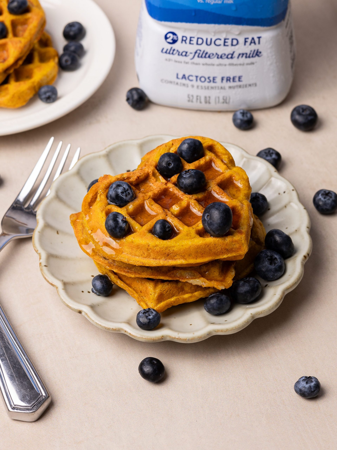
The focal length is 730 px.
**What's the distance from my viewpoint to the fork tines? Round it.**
49 centimeters.

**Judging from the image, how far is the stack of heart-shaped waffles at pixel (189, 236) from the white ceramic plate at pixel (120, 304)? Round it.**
6 centimeters.

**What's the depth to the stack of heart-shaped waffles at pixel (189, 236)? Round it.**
39 centimeters.

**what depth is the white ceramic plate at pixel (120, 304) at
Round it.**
42 centimeters.

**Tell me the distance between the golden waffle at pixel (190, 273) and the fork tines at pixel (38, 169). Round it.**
15 centimeters.

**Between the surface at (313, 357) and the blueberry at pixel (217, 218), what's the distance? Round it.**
10 centimeters.

